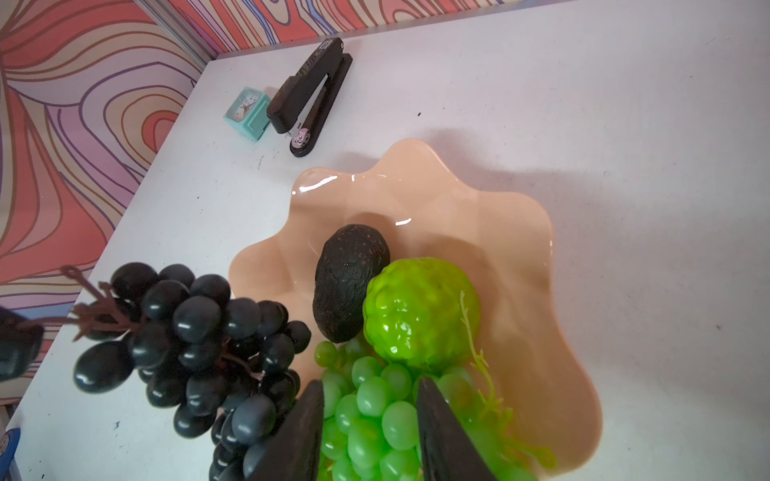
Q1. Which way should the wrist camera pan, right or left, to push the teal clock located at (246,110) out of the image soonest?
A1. right

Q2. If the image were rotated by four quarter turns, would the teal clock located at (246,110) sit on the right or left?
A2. left

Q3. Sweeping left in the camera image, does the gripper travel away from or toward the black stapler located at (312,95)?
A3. toward

